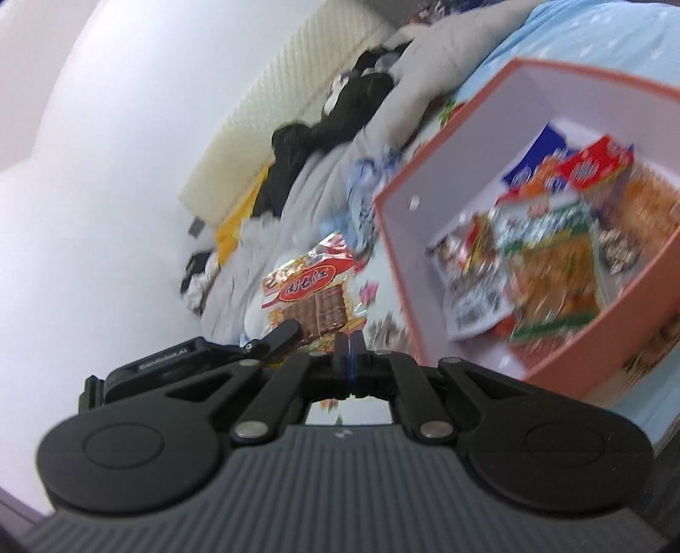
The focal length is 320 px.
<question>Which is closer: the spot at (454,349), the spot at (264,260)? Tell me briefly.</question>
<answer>Should be the spot at (454,349).</answer>
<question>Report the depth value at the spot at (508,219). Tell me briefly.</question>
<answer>0.9 feet, roughly.</answer>
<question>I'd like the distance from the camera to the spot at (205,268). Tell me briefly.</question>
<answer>Its depth is about 6.8 feet.</answer>
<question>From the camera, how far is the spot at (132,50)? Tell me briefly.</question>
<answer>It's 4.7 feet away.</answer>
